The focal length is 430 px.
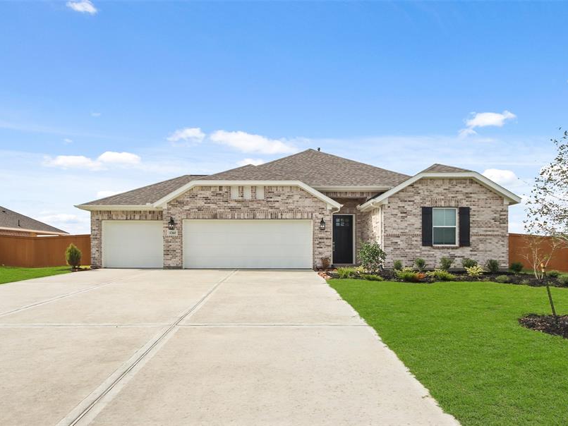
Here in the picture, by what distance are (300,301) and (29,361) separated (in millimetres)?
5669

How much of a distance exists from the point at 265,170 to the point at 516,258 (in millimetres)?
11851

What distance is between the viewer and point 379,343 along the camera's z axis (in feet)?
20.3

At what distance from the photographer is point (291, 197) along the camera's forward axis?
1799 centimetres

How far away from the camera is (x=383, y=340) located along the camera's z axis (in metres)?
6.31

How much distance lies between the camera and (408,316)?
7923 millimetres

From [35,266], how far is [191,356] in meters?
19.2

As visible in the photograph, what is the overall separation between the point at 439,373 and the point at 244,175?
14833mm

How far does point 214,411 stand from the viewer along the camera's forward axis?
12.8 ft

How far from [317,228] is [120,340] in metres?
12.2

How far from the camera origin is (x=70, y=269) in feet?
60.1

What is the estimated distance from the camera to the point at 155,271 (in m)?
16.9

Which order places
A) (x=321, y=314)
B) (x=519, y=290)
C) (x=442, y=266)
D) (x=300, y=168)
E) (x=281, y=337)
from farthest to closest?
1. (x=300, y=168)
2. (x=442, y=266)
3. (x=519, y=290)
4. (x=321, y=314)
5. (x=281, y=337)

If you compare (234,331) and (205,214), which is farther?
(205,214)

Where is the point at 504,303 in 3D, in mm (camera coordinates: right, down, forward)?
(4869, 1999, 9497)

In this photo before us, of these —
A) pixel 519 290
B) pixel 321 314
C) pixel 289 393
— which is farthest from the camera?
pixel 519 290

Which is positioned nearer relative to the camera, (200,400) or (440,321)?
(200,400)

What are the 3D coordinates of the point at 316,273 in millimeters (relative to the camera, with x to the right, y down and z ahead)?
(1229, 2285, 16259)

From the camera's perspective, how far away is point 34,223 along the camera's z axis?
35.0 metres

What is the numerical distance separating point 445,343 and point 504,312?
3.23 m

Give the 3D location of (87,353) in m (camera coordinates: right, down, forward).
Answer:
(-2.64, 1.88, 5.75)

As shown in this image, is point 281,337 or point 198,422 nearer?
point 198,422

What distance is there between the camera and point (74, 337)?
6.61 m
